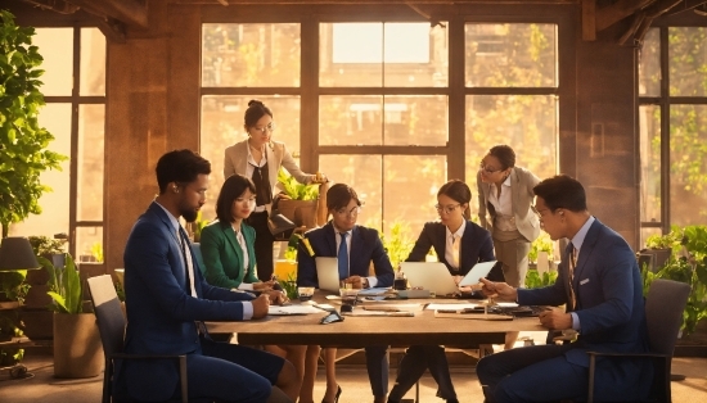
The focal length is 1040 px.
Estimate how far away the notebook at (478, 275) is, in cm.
504.3
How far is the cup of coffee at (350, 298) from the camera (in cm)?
513.3
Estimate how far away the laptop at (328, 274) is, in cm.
555.9
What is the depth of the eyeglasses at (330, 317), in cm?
420.9
